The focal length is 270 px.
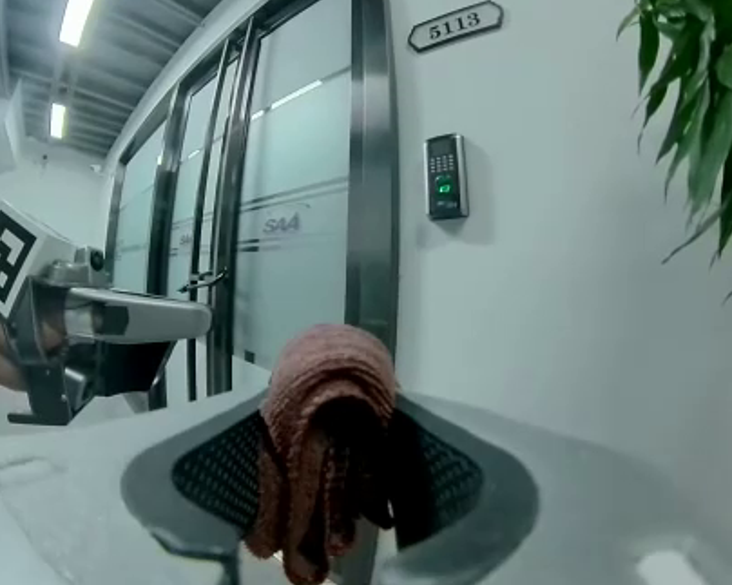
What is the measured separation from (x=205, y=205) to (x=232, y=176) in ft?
0.72

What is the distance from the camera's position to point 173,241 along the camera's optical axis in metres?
1.42

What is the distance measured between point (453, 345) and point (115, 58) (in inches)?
151.89

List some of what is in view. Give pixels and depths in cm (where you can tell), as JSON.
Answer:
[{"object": "keypad", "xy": [446, 178], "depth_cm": 54.2}, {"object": "reddish-brown cloth", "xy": [321, 450]}, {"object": "room number plate", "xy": [453, 26], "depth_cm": 52.2}]

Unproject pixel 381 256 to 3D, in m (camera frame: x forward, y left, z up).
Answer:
(0.626, -0.036, 0.082)

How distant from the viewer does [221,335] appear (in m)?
1.08

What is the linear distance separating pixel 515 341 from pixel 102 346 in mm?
613

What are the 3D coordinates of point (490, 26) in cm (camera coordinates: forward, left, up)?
(47.7, -34.1, 64.9)

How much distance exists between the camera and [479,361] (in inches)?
21.63

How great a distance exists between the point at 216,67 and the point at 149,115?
4.344 feet

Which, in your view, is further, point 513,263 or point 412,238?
point 412,238

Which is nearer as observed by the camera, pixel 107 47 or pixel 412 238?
pixel 412 238

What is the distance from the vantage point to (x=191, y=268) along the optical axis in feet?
3.61

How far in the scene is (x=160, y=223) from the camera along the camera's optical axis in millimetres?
1460

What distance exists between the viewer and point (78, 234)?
8.848ft

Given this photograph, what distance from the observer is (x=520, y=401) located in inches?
19.91

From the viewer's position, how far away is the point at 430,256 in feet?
1.98

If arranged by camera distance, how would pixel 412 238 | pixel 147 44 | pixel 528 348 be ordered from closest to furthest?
pixel 528 348
pixel 412 238
pixel 147 44
